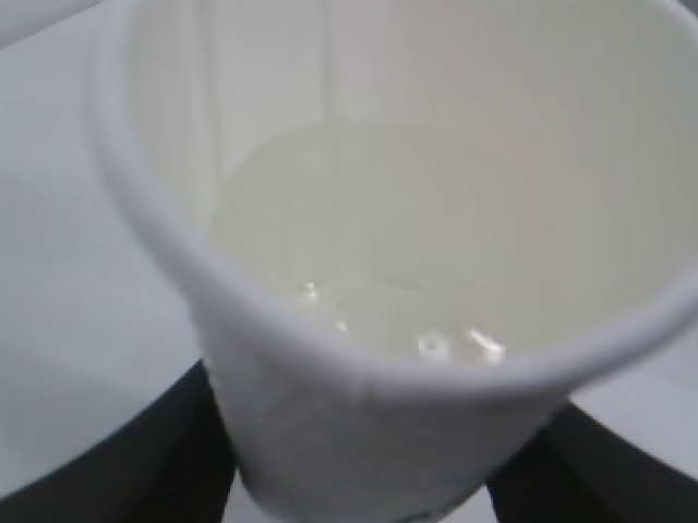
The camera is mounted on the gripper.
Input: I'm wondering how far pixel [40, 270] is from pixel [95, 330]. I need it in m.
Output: Close to 0.05 meters.
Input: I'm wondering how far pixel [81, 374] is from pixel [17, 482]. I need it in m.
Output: Close to 0.04 meters.
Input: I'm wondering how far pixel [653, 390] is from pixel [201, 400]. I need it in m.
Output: Close to 0.22 meters.
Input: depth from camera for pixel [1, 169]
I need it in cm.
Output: About 31 centimeters.
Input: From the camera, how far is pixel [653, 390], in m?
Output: 0.23 meters or so.
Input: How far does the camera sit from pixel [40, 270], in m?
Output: The depth is 0.26 meters.
